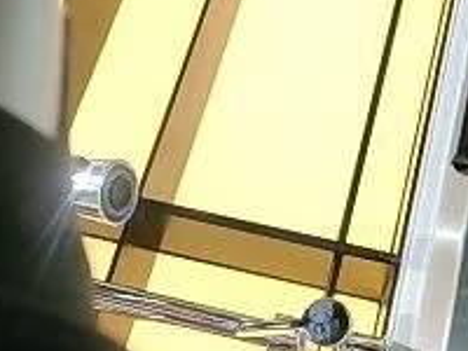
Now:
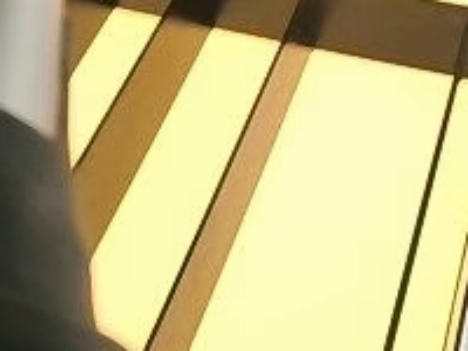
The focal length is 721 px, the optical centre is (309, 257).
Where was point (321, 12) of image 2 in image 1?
out of view
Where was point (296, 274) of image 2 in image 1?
[278, 94]
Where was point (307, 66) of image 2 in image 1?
out of view
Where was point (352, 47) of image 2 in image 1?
out of view
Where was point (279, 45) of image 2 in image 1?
out of view
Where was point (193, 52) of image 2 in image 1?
out of view
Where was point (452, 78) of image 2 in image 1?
out of view
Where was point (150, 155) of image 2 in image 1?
out of view
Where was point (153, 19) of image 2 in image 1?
out of view
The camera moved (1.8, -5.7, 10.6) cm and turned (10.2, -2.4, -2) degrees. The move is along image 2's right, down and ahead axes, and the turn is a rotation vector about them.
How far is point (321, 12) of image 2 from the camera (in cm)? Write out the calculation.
Match in image 1: out of view, so can't triangulate
Depth by eye ≈ 94.5 cm
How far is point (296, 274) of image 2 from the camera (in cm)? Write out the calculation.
Match in image 1: (278, 94)
Lens distortion: small
Without the rotation = (278, 94) rotated by (-10.2, 2.4, 2) degrees = (312, 225)
Disparity in y = 225 - 274 = -49 px
Pixels from centre = 225 - 257 = -32 px
Depth = (focal length × move down - pixels from centre × move ahead) / disparity = (721 × (-5.7) - (-32) × 10.6) / (-49) = (-4109.7 - (-339.2)) / (-49) = -3770.5 / (-49) = 76.9 cm
